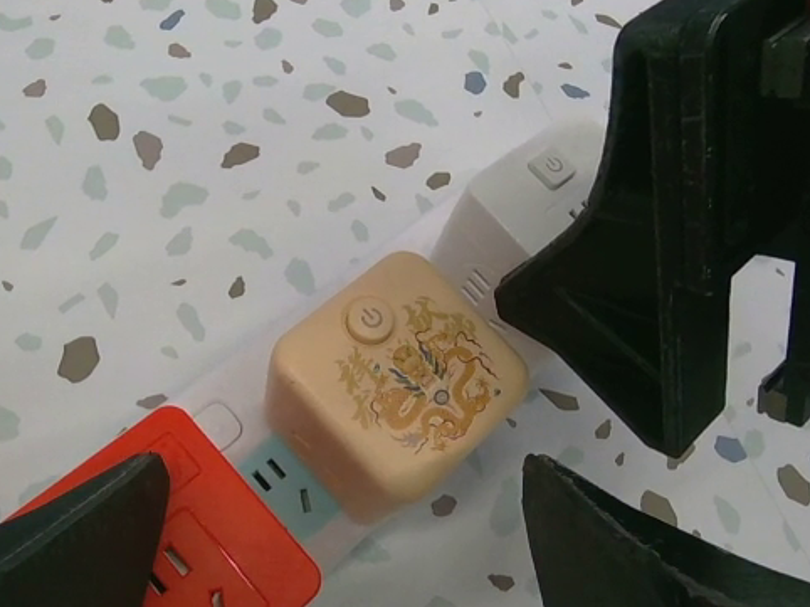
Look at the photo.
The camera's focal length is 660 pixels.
from the fingertips, is the beige cube under 2.1 inches away
Return a boolean.
True
